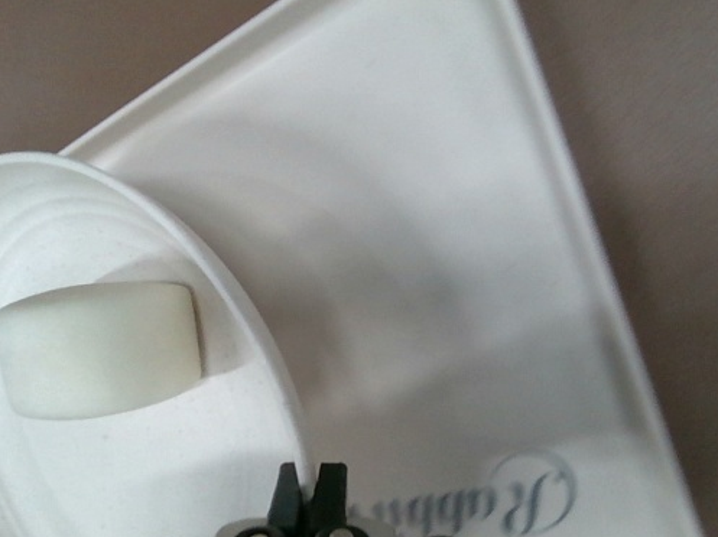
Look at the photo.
Between point <493, 510> and point <67, 534>, the more distant from the lens is point <67, 534>.
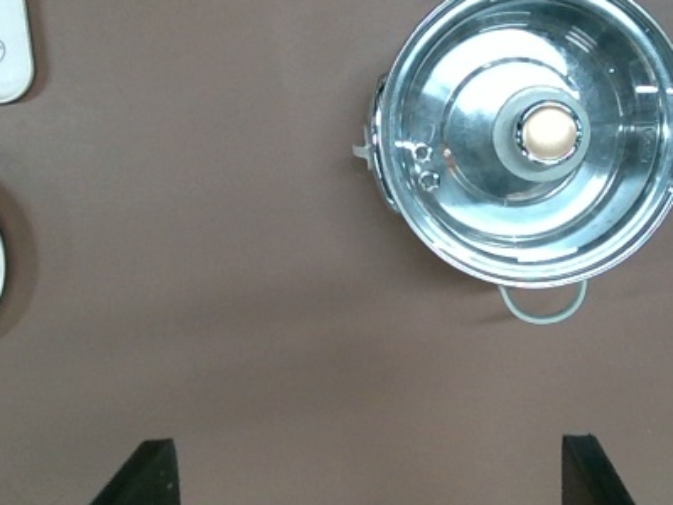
Between point <638, 260> and point <592, 490>, the more distant from the lens is point <638, 260>.
